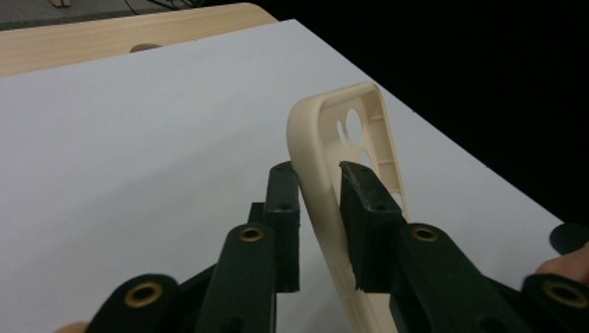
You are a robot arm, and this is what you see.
<question>Find the depth of the surface at [252, 138]. Measure in meters.</question>
<answer>The camera is 0.306 metres from the surface at [252, 138].</answer>
<question>So how far away from us is the surface at [28, 224] in this picture (meters)?</question>
<answer>0.195 metres, roughly.</answer>
<question>From where this photo was taken, how far away is the surface at [189, 218] (meters)?</question>
<answer>That's 0.233 metres.</answer>
<question>What's the distance from my viewpoint to the surface at [395, 212] (meters)?</question>
<answer>Approximately 0.075 metres.</answer>
<question>Estimate depth: the surface at [128, 206]. Measure in meters.</question>
<answer>About 0.224 metres.</answer>
<question>which of the surface at [145, 111] and the surface at [28, 167] does the camera see from farther away</question>
<answer>It would be the surface at [145, 111].</answer>
